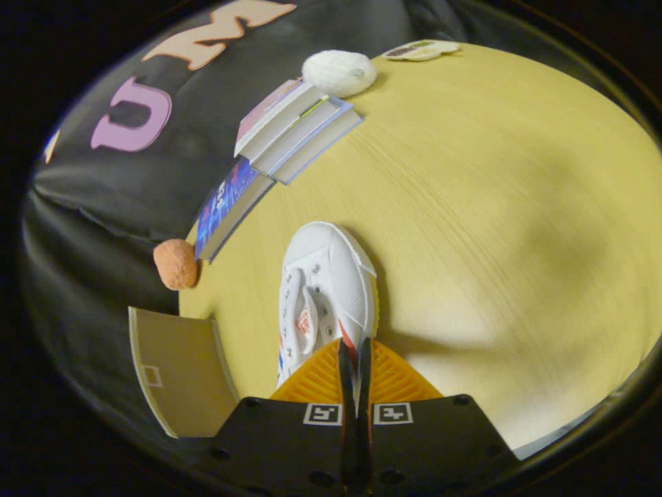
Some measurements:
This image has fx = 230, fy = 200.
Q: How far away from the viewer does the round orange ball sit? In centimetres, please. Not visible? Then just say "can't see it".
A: Roughly 45.5 cm
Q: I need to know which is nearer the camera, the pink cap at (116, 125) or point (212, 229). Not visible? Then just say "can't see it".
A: can't see it
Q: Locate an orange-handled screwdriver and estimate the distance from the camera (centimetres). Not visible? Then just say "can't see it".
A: can't see it
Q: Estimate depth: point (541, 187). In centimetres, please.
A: Roughly 11.7 cm
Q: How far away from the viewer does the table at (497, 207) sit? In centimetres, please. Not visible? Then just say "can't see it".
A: Roughly 14.2 cm
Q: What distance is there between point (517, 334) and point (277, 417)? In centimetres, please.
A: Roughly 16.0 cm
